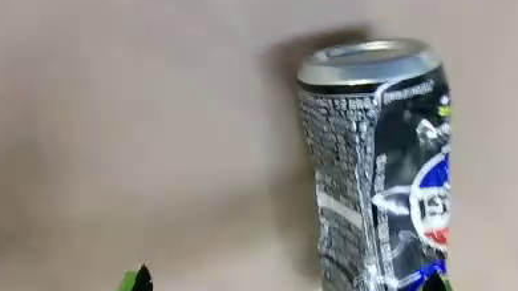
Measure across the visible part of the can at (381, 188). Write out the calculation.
Physical span ≈ 5.1 cm
Edges: (316, 196), (448, 180)
Span in pixels = sqrt((448 - 316)^2 + (196 - 180)^2) = 133 px
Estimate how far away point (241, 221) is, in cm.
19.7
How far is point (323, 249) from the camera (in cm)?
19.3
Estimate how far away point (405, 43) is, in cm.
16.4
